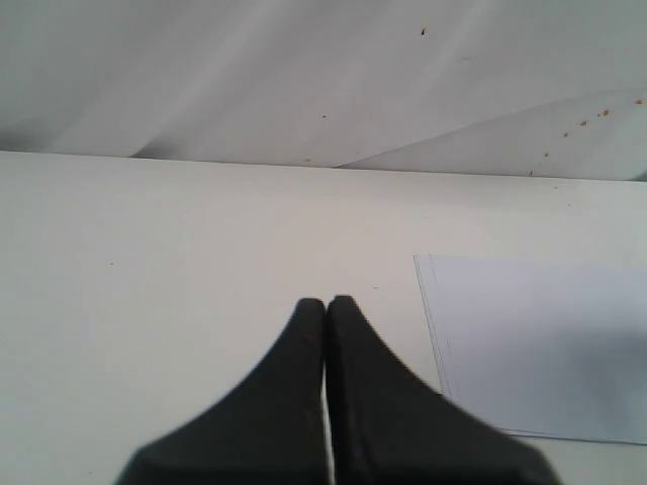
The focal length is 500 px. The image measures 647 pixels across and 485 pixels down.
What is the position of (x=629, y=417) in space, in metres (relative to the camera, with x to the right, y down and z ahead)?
(0.212, 0.136, 0.345)

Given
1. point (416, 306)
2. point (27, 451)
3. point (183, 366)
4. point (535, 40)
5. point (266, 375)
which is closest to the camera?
point (266, 375)

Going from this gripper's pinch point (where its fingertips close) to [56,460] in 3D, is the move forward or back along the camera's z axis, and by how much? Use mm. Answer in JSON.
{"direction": "forward", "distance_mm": 178}

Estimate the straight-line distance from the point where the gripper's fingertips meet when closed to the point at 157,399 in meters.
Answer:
0.262

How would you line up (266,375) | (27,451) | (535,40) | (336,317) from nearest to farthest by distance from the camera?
(266,375) < (336,317) < (27,451) < (535,40)

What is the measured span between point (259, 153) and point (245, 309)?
0.277 m

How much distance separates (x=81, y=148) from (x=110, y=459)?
1.480ft

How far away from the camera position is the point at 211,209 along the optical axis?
562mm

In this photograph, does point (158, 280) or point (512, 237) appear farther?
point (512, 237)

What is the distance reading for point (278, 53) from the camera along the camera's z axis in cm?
54.1

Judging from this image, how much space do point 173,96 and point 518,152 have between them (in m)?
0.432

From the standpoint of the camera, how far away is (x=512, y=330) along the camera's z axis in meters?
0.415

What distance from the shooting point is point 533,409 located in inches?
13.68

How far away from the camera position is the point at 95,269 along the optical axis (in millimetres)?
458

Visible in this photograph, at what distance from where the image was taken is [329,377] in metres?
0.103

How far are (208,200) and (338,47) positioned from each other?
22.5 centimetres

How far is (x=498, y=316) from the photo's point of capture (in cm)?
43.0

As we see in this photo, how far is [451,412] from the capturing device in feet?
0.228

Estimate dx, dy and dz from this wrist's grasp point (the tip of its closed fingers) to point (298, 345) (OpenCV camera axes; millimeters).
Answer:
(-6, -9, -28)

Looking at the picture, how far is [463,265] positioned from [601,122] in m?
0.279

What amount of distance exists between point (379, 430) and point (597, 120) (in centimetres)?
64.8

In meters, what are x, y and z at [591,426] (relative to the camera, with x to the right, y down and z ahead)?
(0.181, 0.139, 0.337)

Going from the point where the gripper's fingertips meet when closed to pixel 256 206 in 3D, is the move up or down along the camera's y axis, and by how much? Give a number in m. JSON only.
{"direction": "up", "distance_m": 0.047}

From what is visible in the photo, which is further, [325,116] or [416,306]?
[325,116]

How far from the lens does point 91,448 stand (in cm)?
30.6

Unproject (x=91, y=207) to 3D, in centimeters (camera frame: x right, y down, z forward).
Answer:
(-25.3, -1.4, 55.1)

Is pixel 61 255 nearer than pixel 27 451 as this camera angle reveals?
No
